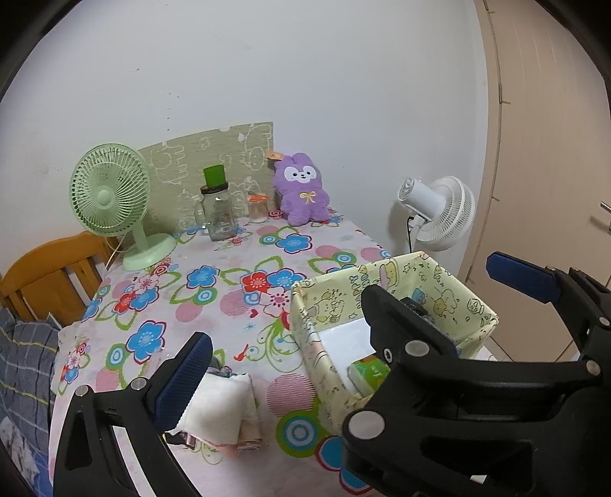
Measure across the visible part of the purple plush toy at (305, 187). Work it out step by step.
Real size ≈ 11.7 cm
Opposite edges: (280, 195), (321, 183)
Apparent size = √((321 - 280)² + (195 - 183)²) = 43 px
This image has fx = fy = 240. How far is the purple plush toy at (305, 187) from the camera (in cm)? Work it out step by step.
Depth = focal length · real size / apparent size = 240 · 11.7 / 43 = 65.3 cm
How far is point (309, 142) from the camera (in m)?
0.650
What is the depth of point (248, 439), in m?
0.181
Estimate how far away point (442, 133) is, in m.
0.759
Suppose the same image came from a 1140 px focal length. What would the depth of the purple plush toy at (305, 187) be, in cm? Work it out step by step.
Depth = focal length · real size / apparent size = 1140 · 11.7 / 43 = 310.2 cm
